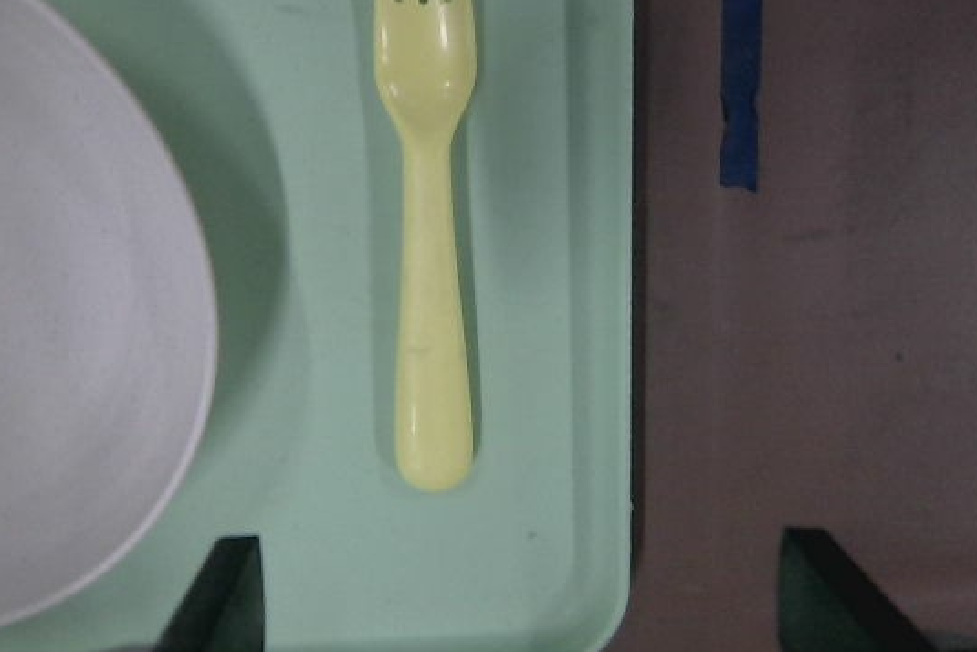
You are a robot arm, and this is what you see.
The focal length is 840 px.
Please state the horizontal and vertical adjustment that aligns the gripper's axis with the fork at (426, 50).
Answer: You'd go 0.7 in left and 4.0 in up.
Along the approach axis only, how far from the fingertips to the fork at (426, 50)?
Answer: 2.2 in more.
